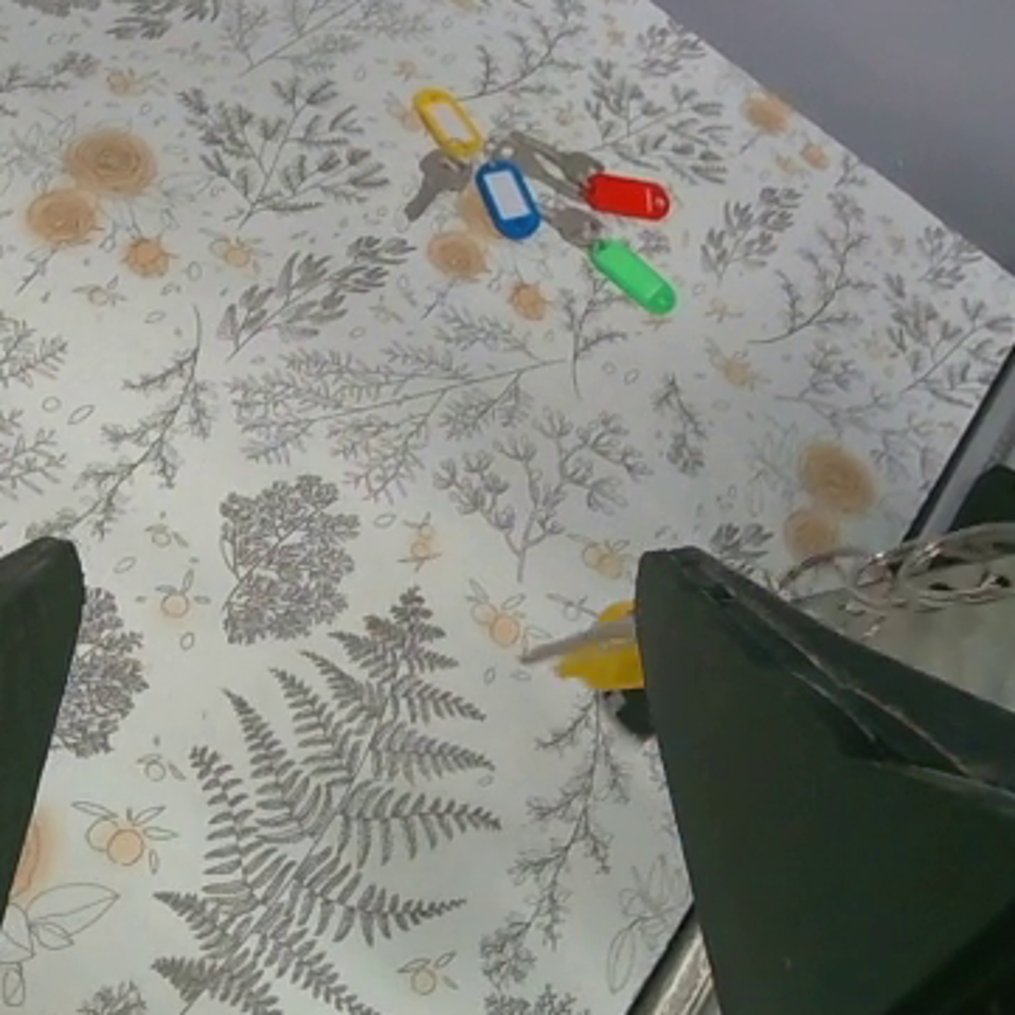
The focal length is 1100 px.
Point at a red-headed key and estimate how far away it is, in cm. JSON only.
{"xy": [628, 195], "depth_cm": 56.5}
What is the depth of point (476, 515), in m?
0.434
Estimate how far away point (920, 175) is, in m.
0.696
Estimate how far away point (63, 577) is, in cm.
14.2
